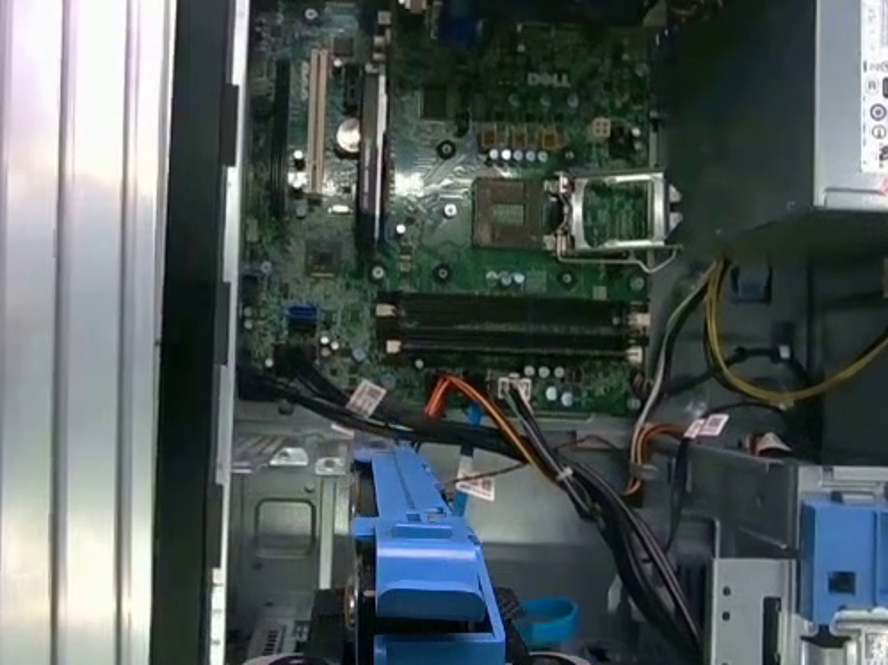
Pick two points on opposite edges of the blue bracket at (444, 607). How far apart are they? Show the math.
True span ≈ 2.0 cm
Endpoints: (376, 614), (495, 603)
Span in pixels = sqrt((495 - 376)^2 + (614 - 603)^2) = 120 px
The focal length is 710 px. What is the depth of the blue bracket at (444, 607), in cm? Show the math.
Distance from the camera = focal length * true span / span in pixels = 710 * 2.0 / 120 = 11.8 cm
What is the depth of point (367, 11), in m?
0.42
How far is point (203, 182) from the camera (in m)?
0.26
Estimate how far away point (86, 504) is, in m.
0.43
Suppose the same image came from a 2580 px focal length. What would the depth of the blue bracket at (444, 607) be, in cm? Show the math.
Distance from the camera = focal length * true span / span in pixels = 2580 * 2.0 / 120 = 43.0 cm
